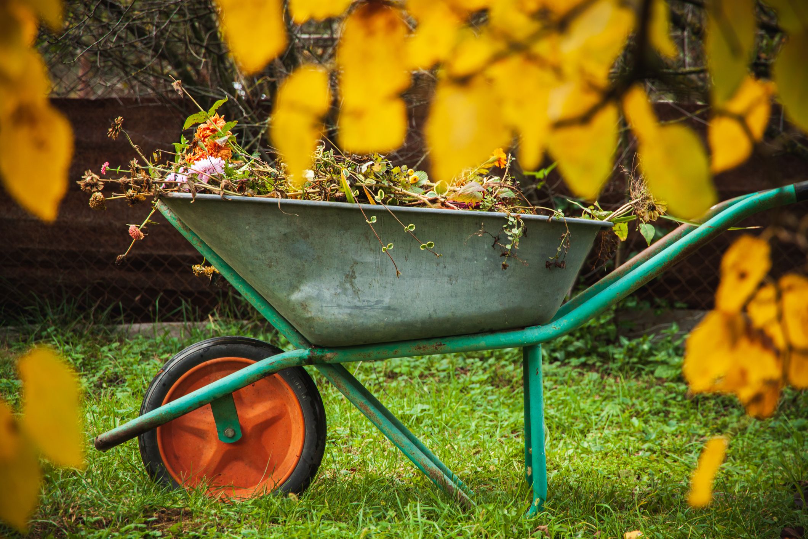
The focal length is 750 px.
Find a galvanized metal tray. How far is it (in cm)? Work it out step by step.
Location: (364, 277)
Opposite edges: (164, 203), (571, 284)
Size in the image = √((571 − 164)² + (284 − 203)²) = 415 px
Real size ≈ 76.0 cm
Depth = focal length × real size / size in the image = 750 × 76.0 / 415 = 137.3 cm
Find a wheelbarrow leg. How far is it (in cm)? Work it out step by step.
Location: (535, 427)
Opposite edges: (532, 346), (536, 512)
Size in the image = √((536 − 532)² + (512 − 346)²) = 166 px
Real size ≈ 33.2 cm
Depth = focal length × real size / size in the image = 750 × 33.2 / 166 = 150.0 cm
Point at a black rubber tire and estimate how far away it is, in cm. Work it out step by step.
Location: (254, 354)
Opposite edges: (149, 385), (325, 425)
Size in the image = √((325 − 149)² + (425 − 385)²) = 180 px
Real size ≈ 36.6 cm
Depth = focal length × real size / size in the image = 750 × 36.6 / 180 = 152.5 cm
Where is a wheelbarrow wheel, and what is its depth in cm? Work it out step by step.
Location: (261, 424)
Opposite edges: (141, 413), (324, 437)
Size in the image = √((324 − 141)² + (437 − 413)²) = 185 px
Real size ≈ 37.7 cm
Depth = focal length × real size / size in the image = 750 × 37.7 / 185 = 152.8 cm
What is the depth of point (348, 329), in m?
1.398
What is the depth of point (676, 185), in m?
0.606
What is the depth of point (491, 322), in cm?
144.9
